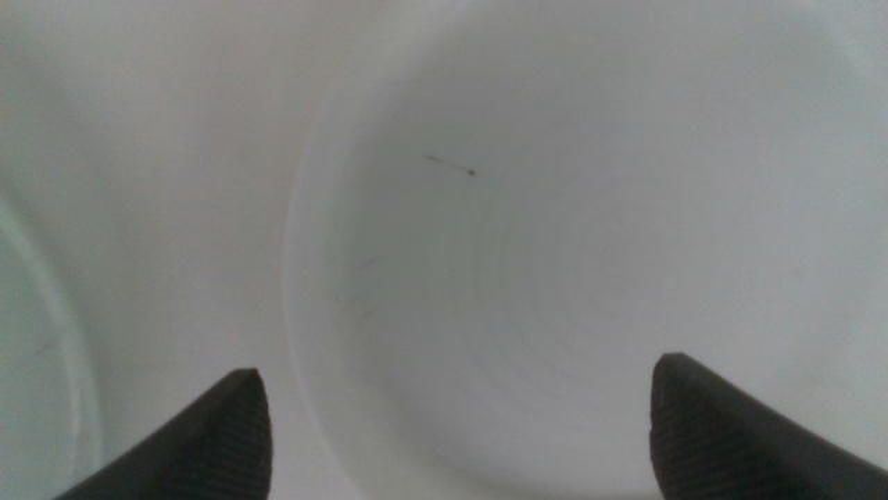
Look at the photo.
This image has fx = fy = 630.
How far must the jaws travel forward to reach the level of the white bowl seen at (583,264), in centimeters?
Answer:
6.1 cm more.
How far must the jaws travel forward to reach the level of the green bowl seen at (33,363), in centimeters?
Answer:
3.7 cm more.
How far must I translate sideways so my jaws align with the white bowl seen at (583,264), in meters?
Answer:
0.034 m to the right, approximately.
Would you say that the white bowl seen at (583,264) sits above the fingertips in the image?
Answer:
Yes.
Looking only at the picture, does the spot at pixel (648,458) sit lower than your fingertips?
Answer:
Yes.
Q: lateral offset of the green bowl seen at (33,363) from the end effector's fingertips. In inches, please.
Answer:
My estimate is 4.2 in to the left.
